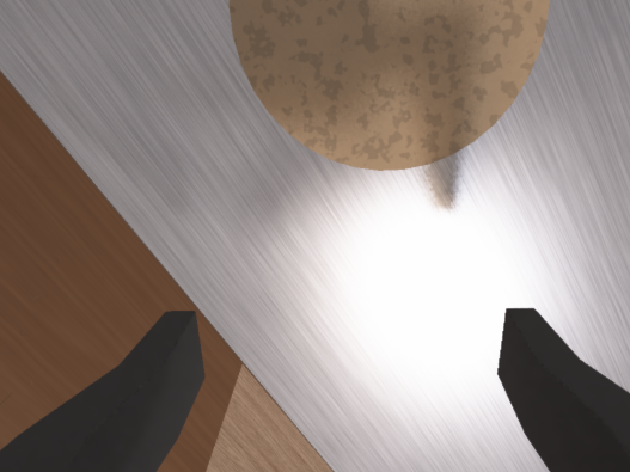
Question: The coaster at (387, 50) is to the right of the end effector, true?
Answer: Yes

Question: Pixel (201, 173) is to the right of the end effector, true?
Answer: No

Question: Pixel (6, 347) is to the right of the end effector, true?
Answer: No

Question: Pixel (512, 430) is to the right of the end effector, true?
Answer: Yes

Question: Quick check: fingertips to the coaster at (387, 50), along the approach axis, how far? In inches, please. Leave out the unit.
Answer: 2

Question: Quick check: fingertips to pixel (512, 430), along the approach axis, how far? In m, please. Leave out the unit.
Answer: 0.05

